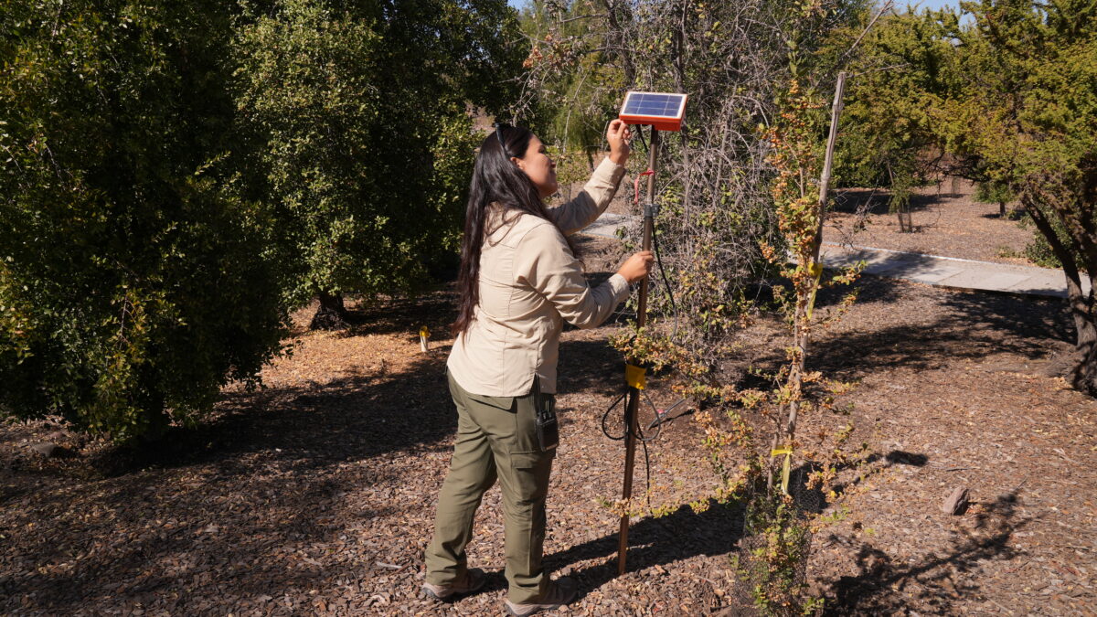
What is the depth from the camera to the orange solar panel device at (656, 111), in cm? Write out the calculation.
Edge pixels: (621, 107), (684, 113)
True size parallel to the image plane ≈ 25.9 cm
Apparent size = √((684 - 621)² + (113 - 107)²) = 63 px
Focal length ≈ 690 px
Distance = focal length · true size / apparent size = 690 · 25.9 / 63 = 283.7 cm
